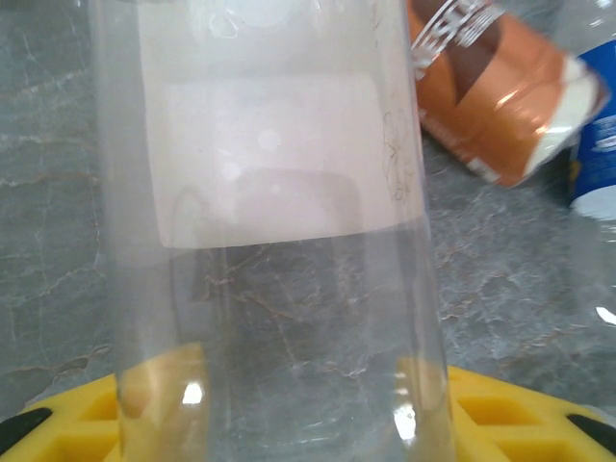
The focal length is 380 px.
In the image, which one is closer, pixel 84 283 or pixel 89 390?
pixel 89 390

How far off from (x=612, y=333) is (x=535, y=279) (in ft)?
0.16

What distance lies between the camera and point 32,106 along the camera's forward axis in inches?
6.70

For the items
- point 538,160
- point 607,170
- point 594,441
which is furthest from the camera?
point 607,170

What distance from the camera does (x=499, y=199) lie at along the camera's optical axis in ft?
0.66

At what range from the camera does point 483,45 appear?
150 mm

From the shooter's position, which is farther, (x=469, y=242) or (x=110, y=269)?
(x=469, y=242)

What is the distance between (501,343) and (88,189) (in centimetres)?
20.5

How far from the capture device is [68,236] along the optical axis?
15.9cm

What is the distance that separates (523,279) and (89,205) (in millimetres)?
211

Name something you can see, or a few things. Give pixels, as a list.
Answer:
- clear bottle [269, 192]

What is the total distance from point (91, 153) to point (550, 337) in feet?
0.78

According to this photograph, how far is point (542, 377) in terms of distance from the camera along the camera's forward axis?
18.1 centimetres

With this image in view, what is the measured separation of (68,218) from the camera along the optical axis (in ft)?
0.53

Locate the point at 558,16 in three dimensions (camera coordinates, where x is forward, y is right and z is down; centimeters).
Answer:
(24.7, 16.8, -14.1)

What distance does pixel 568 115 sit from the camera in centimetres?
14.3

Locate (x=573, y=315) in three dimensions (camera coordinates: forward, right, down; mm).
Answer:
(192, 139, 43)

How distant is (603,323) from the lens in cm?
19.4
